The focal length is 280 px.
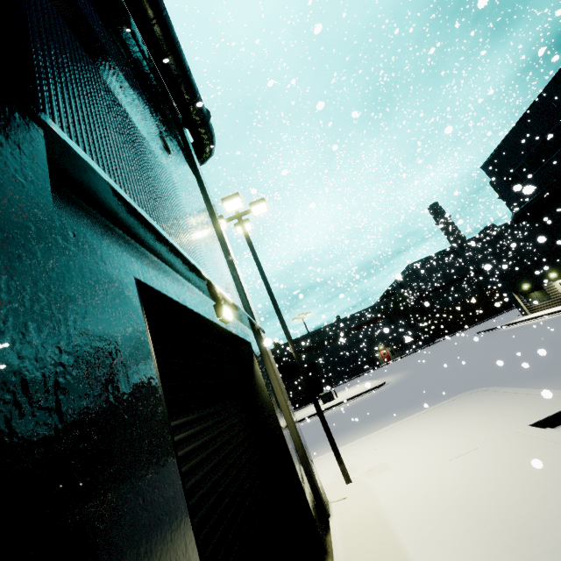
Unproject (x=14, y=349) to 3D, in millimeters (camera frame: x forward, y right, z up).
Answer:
(934, -885, -229)

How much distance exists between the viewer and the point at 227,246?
9.27 m

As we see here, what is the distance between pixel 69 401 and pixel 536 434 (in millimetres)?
8885

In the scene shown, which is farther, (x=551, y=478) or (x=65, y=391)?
(x=551, y=478)

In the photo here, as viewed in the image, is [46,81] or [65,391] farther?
[46,81]

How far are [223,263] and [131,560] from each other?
289 inches

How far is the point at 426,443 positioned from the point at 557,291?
2821cm

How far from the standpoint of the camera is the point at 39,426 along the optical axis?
0.91m

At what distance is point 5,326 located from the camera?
937 millimetres

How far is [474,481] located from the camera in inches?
221

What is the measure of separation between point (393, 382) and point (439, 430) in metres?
18.5

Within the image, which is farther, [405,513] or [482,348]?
[482,348]

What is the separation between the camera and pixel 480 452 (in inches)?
260

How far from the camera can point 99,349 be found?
1.65 m

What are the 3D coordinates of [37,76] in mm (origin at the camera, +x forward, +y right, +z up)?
(2242, -1944, 1629)

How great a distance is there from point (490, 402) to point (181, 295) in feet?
36.2

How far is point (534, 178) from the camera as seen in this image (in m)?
24.1

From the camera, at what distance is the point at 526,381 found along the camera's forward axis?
1094 centimetres

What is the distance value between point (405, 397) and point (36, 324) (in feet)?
65.4

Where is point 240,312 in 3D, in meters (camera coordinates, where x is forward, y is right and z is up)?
(6.18, -0.88, -0.71)

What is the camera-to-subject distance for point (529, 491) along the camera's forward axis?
4.71 meters

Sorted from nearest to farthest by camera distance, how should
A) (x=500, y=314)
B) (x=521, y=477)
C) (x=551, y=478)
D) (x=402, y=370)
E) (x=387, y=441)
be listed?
(x=551, y=478) < (x=521, y=477) < (x=387, y=441) < (x=402, y=370) < (x=500, y=314)

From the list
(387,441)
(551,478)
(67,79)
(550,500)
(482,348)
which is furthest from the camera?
(482,348)
